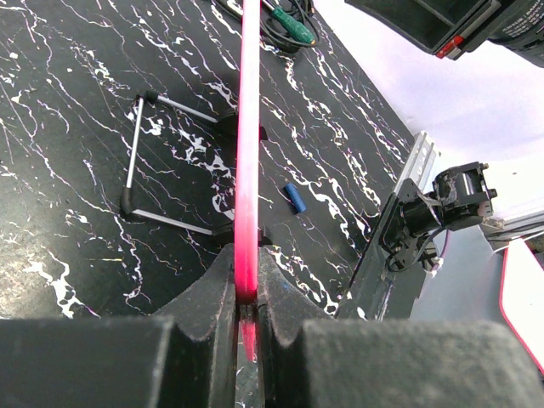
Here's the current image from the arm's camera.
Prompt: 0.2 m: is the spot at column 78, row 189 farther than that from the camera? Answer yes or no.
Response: yes

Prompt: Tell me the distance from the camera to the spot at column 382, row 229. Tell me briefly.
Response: Estimated at 0.608 m.

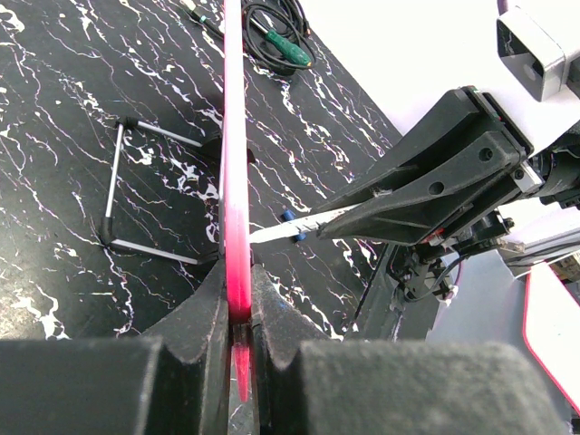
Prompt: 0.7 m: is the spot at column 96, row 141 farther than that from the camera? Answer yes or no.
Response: no

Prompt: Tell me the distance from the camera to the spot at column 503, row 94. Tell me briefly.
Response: Estimated at 0.250 m.

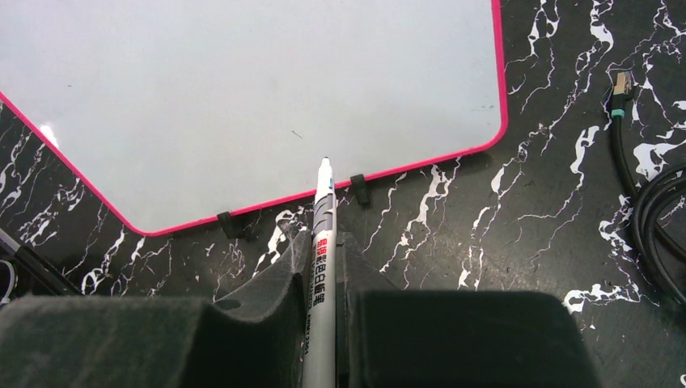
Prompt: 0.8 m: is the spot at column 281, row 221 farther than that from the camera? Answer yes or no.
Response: no

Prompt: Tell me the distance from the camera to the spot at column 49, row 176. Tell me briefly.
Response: Estimated at 0.506 m.

